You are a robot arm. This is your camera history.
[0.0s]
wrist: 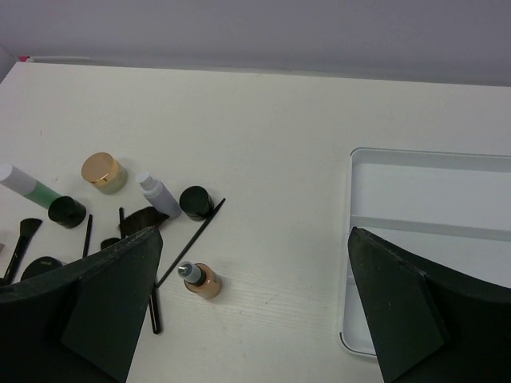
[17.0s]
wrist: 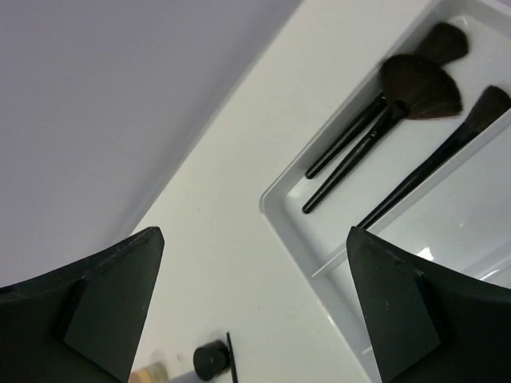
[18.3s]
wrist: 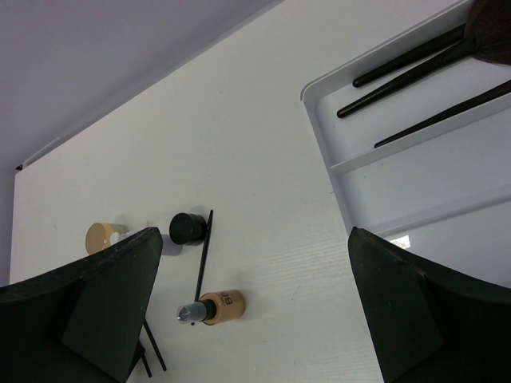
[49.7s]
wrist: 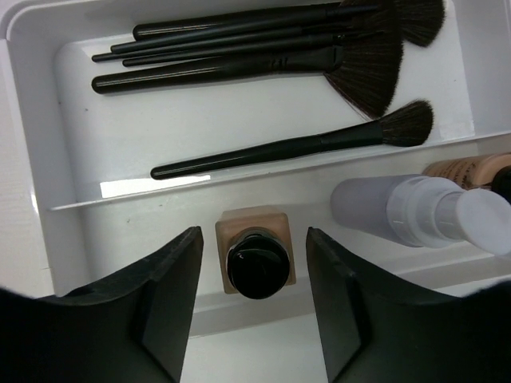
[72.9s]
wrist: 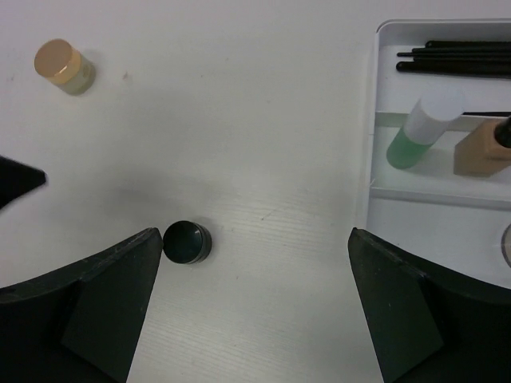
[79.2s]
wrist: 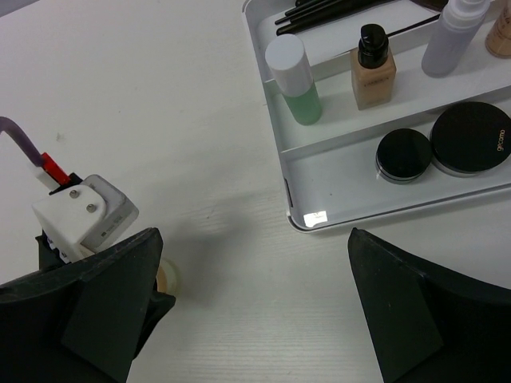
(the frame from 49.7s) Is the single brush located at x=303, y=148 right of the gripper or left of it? right
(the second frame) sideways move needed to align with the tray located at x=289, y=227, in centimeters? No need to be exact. 4 to the right
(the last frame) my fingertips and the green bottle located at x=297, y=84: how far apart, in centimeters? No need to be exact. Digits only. 15
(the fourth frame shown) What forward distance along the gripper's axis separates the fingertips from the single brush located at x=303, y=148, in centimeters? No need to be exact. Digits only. 6
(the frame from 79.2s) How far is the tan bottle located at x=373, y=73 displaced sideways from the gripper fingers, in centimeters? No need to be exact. 10 to the right
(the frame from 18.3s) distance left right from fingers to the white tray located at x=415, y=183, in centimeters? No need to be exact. 16 to the right
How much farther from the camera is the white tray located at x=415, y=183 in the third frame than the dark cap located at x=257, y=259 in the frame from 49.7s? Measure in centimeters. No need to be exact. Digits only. 21
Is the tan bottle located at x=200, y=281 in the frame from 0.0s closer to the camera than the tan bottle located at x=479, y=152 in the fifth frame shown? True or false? false
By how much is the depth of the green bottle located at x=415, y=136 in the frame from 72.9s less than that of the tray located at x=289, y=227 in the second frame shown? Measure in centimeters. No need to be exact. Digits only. 11
